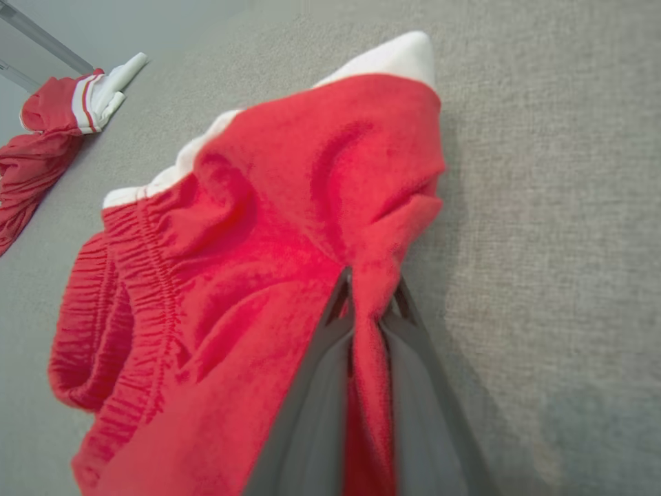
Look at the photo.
- point column 45, row 53 depth from viewpoint (mm): 803
- range delta point column 211, row 245 minus point column 558, row 404 (mm): 53
- Euclidean point column 622, row 334–point column 593, row 262 (mm): 19
- point column 469, row 279 z-depth (mm): 101
